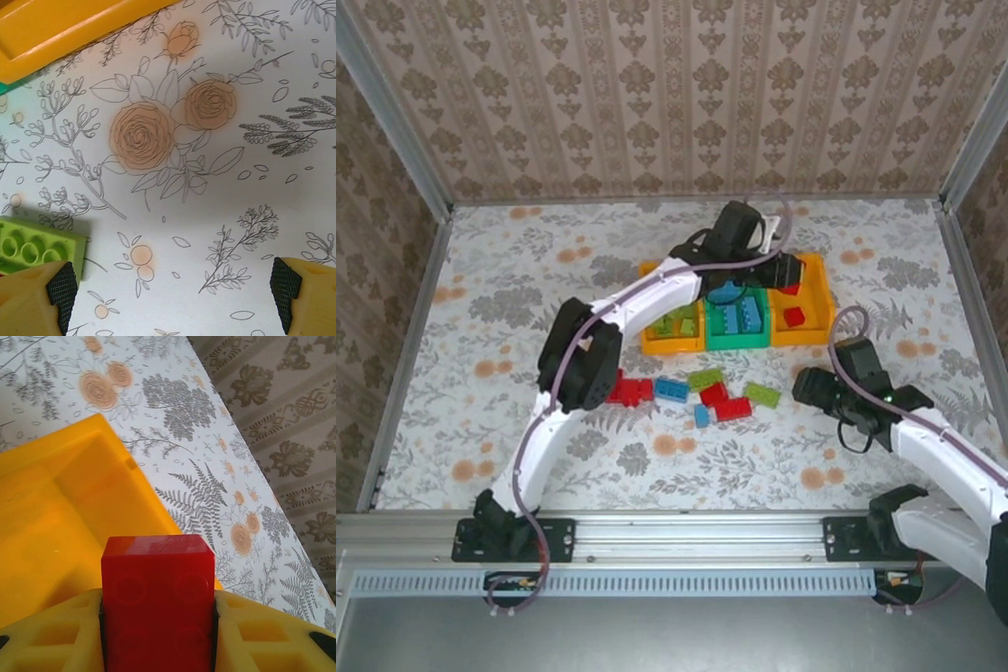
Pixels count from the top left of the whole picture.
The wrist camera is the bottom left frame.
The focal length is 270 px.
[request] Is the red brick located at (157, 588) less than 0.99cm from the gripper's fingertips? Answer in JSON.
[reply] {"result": false}
